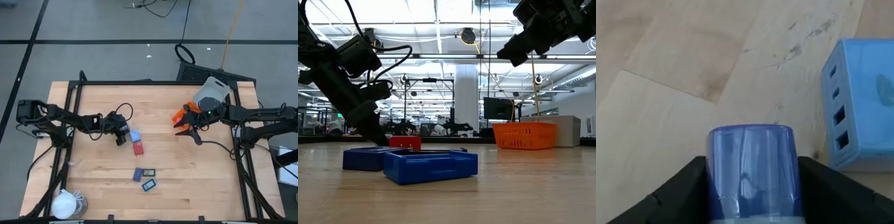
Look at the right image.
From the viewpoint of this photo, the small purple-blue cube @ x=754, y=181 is 7.8 centimeters away.
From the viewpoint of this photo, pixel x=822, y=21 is 11.5 centimeters away.
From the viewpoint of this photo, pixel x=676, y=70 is 10.4 centimeters away.
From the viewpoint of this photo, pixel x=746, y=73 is 10.6 centimeters away.
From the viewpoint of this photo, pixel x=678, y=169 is 9.5 centimeters away.
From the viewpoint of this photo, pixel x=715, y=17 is 11.1 centimeters away.
